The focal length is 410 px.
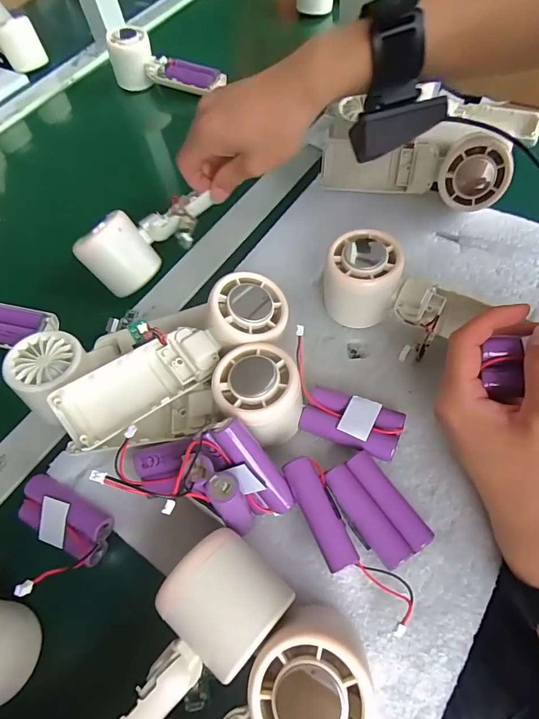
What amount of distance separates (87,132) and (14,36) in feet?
0.454

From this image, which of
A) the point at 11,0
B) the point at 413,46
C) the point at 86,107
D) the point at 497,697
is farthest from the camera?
the point at 11,0

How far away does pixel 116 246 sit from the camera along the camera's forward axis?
35.6 cm

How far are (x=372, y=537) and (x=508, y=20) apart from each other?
13.66 inches

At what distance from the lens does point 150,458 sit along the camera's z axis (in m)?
0.256

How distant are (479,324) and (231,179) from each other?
23.4cm

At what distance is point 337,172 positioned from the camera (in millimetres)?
416

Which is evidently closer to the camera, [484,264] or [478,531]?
[478,531]

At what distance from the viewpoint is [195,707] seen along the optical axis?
211mm

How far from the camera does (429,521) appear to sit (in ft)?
0.815

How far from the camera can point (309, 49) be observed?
0.309 meters

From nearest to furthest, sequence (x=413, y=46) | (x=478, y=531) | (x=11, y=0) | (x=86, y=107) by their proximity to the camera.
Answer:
(x=478, y=531), (x=413, y=46), (x=86, y=107), (x=11, y=0)

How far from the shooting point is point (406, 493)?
0.260 meters

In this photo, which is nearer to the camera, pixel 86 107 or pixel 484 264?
pixel 484 264

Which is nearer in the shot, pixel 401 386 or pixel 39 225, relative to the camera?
pixel 401 386

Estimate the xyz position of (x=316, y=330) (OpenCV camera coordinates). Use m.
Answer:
(0.039, -0.022, 0.336)

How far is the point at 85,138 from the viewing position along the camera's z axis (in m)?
0.720

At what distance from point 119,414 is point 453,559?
0.226 metres

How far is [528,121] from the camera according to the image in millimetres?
436

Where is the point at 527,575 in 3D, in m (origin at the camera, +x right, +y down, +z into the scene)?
(0.139, 0.117, 0.211)

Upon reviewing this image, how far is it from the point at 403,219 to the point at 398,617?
33.1cm

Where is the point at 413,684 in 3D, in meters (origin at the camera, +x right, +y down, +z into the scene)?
(0.078, 0.177, 0.207)

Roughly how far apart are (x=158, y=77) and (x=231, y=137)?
14.04 inches
